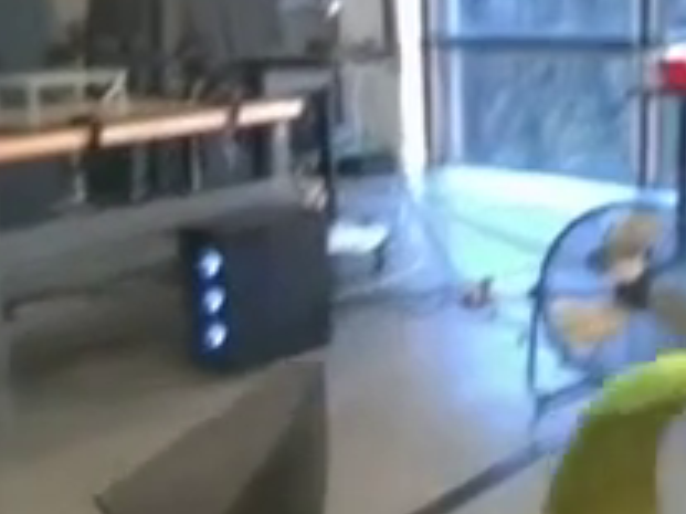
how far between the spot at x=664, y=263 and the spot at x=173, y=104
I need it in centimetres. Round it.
around 168 centimetres

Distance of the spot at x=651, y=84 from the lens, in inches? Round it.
around 149 inches

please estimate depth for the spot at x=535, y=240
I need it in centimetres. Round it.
around 457 centimetres

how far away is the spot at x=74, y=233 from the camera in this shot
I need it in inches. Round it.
around 133 inches

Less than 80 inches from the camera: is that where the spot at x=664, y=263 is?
no

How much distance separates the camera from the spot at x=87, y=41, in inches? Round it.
around 155 inches

